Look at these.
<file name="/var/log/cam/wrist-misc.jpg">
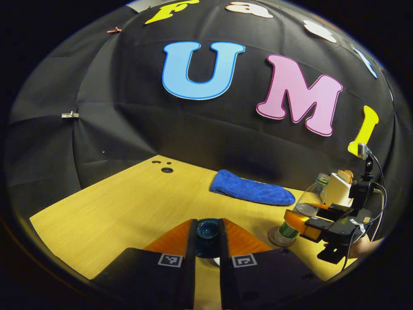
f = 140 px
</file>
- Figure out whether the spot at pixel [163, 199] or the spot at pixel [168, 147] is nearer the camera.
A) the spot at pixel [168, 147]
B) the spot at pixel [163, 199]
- B
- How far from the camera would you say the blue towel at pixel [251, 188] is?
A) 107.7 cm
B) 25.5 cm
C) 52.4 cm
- C
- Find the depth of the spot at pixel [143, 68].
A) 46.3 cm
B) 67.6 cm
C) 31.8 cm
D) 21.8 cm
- A
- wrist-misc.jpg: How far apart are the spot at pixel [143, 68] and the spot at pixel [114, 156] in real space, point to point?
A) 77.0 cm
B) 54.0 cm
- B
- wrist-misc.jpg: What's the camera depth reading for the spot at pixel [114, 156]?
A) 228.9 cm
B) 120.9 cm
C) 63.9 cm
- C
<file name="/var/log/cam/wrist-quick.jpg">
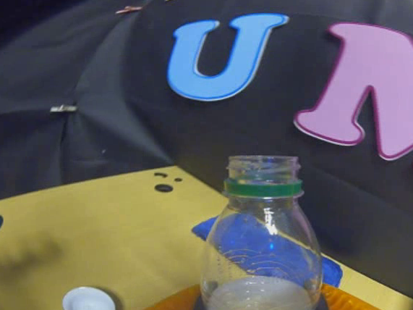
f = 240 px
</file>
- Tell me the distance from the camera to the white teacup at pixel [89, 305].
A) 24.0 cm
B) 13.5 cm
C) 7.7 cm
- A
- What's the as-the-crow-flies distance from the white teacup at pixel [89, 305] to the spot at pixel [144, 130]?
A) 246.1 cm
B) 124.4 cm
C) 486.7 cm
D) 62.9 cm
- D
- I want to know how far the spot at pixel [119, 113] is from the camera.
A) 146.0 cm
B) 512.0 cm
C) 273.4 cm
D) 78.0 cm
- D
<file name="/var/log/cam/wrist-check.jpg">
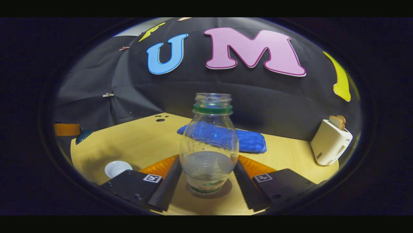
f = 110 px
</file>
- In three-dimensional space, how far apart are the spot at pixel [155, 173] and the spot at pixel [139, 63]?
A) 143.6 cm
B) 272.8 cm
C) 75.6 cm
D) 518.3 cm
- C
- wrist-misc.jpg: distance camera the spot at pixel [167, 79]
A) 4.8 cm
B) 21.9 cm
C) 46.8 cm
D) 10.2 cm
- C
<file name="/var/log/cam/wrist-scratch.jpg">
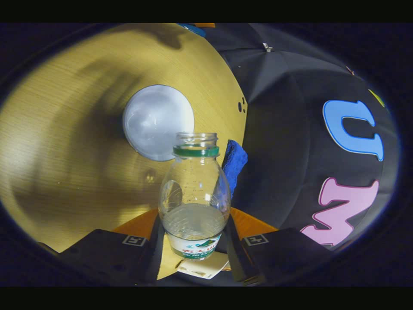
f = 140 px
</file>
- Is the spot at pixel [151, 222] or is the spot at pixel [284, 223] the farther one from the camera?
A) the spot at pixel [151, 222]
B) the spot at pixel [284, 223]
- B
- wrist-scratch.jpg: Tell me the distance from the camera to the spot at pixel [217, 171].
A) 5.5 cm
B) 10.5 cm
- B
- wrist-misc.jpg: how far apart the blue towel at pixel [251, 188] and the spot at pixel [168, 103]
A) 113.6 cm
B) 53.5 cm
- B
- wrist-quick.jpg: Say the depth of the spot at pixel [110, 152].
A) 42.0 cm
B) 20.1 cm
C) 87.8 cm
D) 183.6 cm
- C
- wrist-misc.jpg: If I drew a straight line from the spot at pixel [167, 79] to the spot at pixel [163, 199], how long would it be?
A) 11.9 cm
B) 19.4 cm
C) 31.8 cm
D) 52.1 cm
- D
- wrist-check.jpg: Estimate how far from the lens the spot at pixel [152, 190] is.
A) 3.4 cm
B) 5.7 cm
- B
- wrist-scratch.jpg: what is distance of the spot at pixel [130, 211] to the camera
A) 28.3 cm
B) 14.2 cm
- B
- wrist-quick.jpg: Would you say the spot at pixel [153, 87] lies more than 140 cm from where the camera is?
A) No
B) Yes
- A
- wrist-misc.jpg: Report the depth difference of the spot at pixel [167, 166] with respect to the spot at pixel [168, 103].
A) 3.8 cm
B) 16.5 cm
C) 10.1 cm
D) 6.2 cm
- C
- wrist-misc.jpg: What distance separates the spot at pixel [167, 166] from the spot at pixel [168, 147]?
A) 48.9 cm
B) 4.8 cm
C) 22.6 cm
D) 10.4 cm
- D
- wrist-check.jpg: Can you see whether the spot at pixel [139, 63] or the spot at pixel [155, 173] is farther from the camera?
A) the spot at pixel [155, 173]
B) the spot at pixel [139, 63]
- B
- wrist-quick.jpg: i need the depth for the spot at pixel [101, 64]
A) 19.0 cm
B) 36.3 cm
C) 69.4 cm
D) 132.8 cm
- C
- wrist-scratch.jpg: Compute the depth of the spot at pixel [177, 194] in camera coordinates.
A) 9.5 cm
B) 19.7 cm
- A
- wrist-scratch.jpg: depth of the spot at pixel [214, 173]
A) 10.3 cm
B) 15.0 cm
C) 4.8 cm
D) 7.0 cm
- A
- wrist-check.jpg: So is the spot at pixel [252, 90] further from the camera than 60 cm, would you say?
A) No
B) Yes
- A
